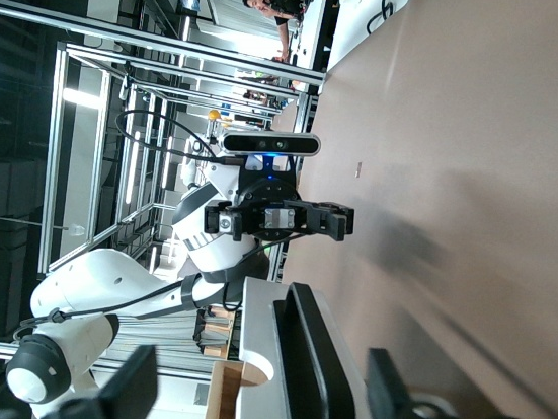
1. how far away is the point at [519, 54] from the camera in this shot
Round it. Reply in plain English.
Roughly 13 inches.
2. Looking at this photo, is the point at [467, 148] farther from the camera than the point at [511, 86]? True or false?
True
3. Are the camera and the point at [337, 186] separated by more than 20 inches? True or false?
True
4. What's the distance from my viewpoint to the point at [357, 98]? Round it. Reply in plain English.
It's roughly 34 inches from the lens.
